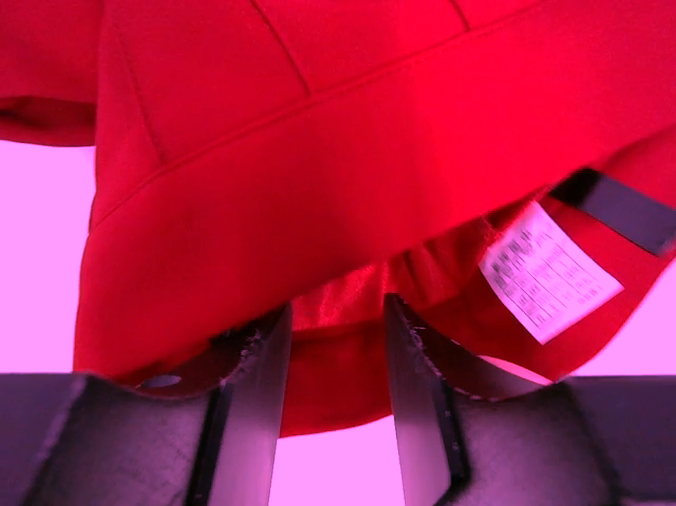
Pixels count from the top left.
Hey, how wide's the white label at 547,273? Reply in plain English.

About 3.0 centimeters, judging by the image.

